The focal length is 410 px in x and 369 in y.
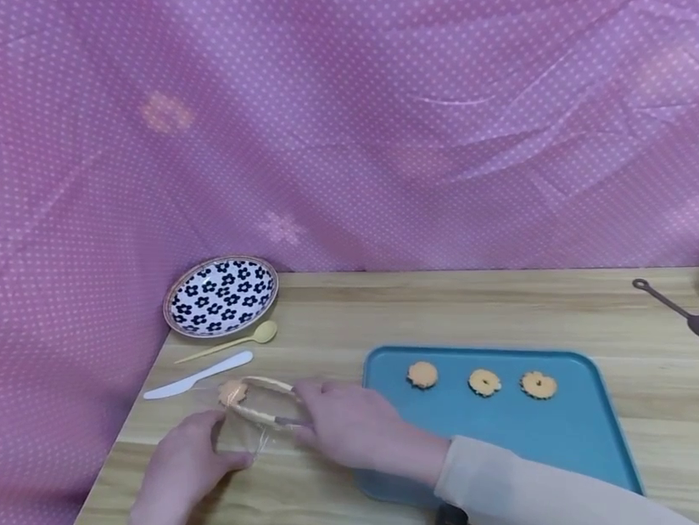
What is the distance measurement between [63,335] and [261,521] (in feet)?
1.116

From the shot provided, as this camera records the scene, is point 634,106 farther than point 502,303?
No

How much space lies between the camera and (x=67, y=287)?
49.0cm

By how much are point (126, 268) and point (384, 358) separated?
16.41 inches

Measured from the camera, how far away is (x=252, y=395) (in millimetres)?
595

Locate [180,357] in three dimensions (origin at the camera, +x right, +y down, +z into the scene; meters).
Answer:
(-0.278, 0.172, 0.655)

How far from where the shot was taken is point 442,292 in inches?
26.97

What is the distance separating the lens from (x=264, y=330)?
26.31 inches

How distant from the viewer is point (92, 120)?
519mm

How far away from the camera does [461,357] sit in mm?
580

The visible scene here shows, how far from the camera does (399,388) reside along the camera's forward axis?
0.563 m

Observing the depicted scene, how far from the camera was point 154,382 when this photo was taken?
622 mm

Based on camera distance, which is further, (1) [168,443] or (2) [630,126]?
(2) [630,126]

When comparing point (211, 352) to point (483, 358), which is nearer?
point (483, 358)

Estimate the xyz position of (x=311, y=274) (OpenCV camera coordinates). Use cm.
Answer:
(-7.2, 2.5, 77.1)

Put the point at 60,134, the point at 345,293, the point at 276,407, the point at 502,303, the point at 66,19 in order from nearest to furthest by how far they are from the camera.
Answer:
the point at 66,19 → the point at 60,134 → the point at 276,407 → the point at 502,303 → the point at 345,293

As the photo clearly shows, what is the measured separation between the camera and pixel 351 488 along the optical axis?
18.88 inches

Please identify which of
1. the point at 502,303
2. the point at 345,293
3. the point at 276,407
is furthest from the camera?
the point at 345,293

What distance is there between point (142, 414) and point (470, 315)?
52.1 cm

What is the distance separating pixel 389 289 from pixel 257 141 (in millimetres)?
345

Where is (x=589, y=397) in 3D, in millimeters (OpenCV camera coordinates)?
(301, 187, 526)

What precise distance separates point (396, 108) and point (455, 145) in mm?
91

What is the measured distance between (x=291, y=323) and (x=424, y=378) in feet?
0.776
